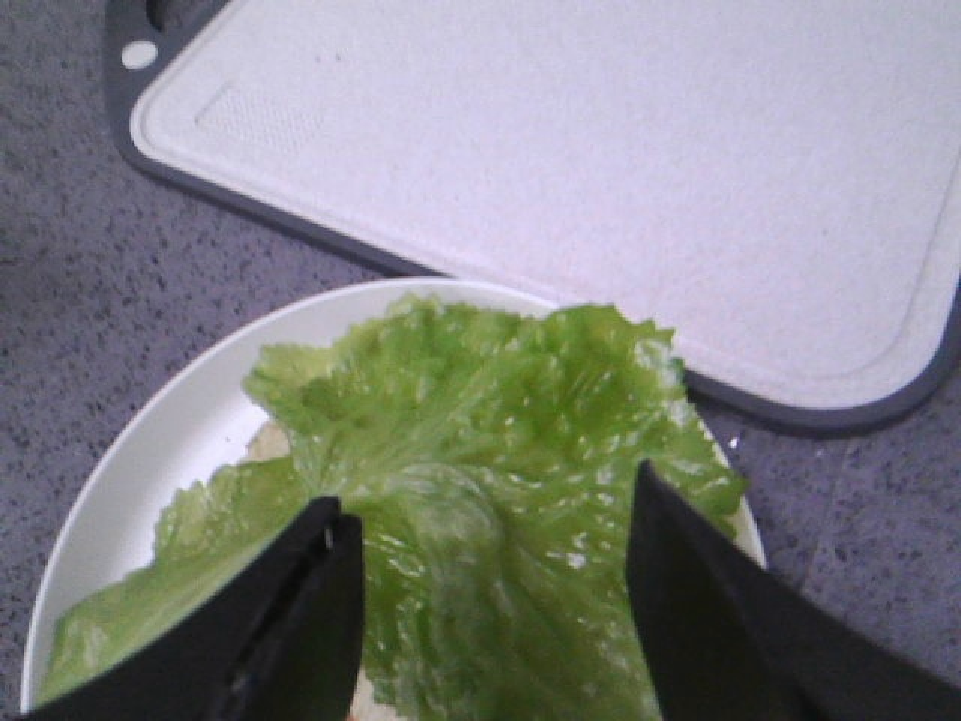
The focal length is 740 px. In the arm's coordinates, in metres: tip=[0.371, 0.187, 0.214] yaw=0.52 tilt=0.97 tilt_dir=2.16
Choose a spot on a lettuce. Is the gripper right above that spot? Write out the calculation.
Lettuce: pixel (481, 496)
Spot straight below the gripper: (522, 627)
Offset right in the image ≈ -0.008 m
Offset up in the image ≈ 0.028 m
Image right, in the arm's axes = (cos(yaw), sin(yaw)) = (cos(0.52), sin(0.52)) = (0.868, 0.497)
Image up, in the arm's axes = (-sin(yaw), cos(yaw)) = (-0.497, 0.868)
Move = offset right × image right + offset up × image up = -0.008 × (0.868, 0.497) + 0.028 × (-0.497, 0.868) = (-0.021, 0.020) m
New position = tip + move = (0.371, 0.187) + (-0.021, 0.020) = (0.350, 0.207) m
Length of the move = √((-0.021)² + 0.020²) = 0.029 m
Lined up (within 0.02 m)? 0.029 ≥ 0.02, so no
